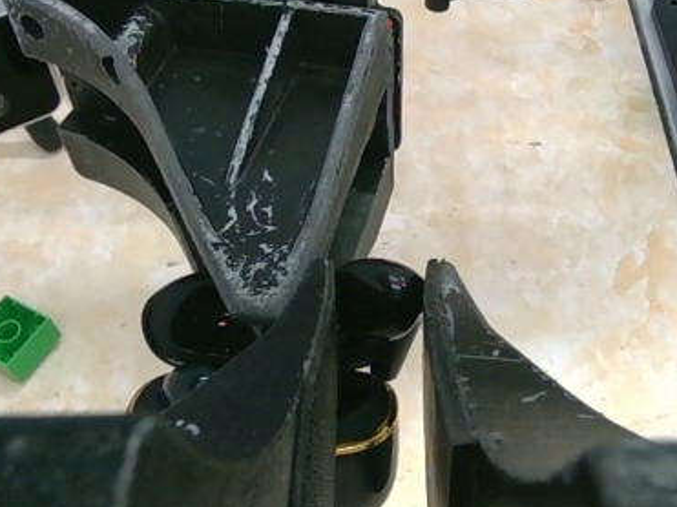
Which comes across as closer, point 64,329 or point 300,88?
point 300,88

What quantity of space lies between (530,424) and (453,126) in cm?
44.8

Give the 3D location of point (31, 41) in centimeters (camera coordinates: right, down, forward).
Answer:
(-8.1, -5.6, 20.9)

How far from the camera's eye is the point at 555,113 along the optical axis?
20.12 inches

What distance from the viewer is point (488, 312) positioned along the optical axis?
0.432 m

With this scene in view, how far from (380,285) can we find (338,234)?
0.058 metres

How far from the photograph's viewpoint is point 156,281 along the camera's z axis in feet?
1.508

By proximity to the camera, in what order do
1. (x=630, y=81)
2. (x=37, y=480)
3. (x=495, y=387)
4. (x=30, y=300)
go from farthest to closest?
(x=630, y=81), (x=30, y=300), (x=495, y=387), (x=37, y=480)

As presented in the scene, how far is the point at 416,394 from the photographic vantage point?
0.407 m

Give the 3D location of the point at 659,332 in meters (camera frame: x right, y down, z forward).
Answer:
(0.172, 0.042, 0.417)

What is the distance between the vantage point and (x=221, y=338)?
16.4 centimetres

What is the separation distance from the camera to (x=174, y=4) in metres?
0.194

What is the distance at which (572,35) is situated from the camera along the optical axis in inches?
21.79

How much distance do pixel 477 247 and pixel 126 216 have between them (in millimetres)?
212

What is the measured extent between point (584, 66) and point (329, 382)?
46.7 cm

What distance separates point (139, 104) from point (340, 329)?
0.248ft

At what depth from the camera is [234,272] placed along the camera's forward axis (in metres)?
0.157

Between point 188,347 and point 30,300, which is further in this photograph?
point 30,300

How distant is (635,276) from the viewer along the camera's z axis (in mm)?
438

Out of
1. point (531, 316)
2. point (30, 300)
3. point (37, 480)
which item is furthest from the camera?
point (30, 300)

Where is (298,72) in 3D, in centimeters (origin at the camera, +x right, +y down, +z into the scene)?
(-1.0, -4.4, 19.0)

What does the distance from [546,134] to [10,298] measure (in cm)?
33.3

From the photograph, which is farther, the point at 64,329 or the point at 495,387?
the point at 64,329
